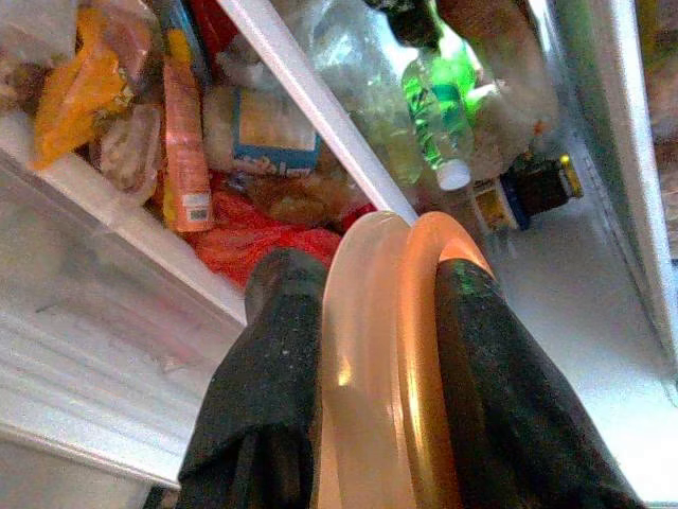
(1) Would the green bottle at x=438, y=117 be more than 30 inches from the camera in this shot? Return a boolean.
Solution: false
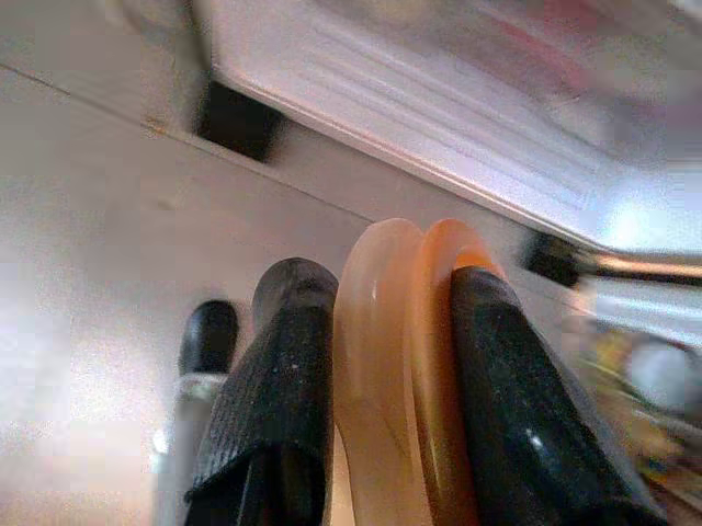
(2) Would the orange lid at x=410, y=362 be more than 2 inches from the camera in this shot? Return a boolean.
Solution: true
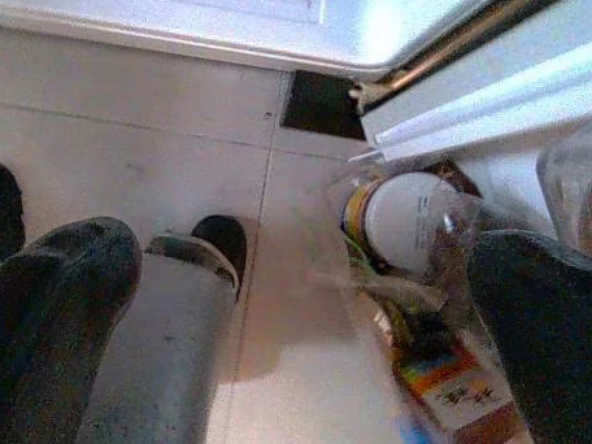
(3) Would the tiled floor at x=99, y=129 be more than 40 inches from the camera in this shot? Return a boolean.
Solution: false
